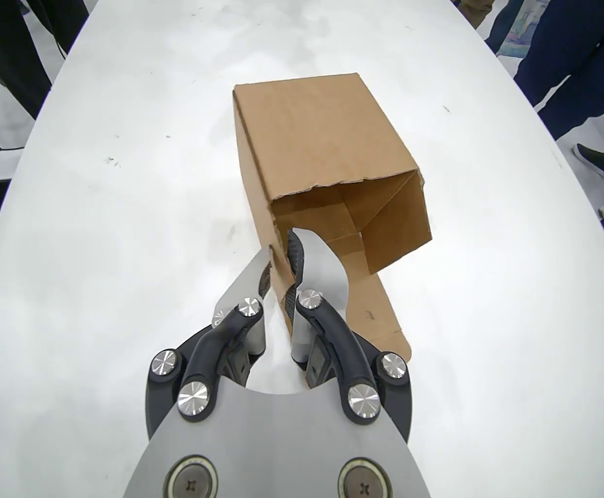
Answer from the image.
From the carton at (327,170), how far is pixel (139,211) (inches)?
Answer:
6.3 inches
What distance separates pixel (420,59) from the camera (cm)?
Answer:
30.1 centimetres
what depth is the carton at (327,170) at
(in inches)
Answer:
4.1 inches
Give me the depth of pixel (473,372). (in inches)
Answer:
6.7 inches
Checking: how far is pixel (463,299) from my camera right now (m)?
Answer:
0.188 metres
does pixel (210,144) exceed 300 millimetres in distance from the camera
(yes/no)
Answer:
no
